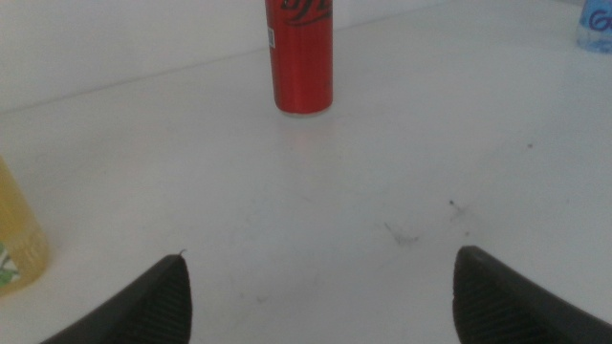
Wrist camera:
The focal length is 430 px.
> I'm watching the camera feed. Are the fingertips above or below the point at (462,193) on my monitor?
The fingertips appear below the point at (462,193) in the 2D image.
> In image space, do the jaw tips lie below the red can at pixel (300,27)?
Yes.
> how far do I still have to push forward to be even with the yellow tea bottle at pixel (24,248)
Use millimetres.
I'd say 118 mm.
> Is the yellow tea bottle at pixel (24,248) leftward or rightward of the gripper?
Left, no doubt.
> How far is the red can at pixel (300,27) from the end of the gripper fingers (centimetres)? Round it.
About 27 cm straight-line.
